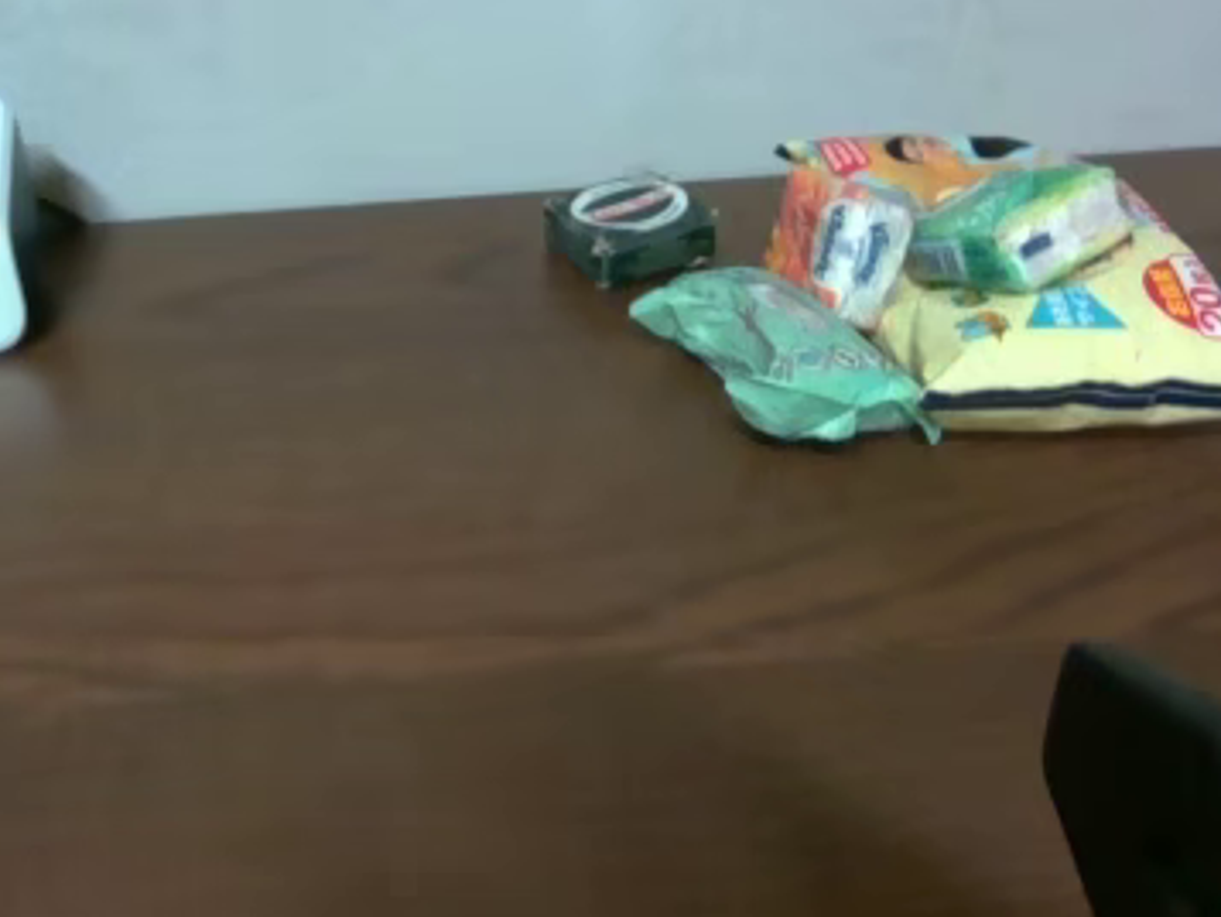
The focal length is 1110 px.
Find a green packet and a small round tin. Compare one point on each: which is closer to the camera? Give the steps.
Green packet: at (784, 354), depth ≈ 39.8 cm
Small round tin: at (627, 224), depth ≈ 49.3 cm
Comparison: 39.8 < 49.3
Closer: green packet
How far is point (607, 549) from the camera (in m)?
0.363
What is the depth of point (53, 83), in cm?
56.3
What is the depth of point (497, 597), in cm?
34.7
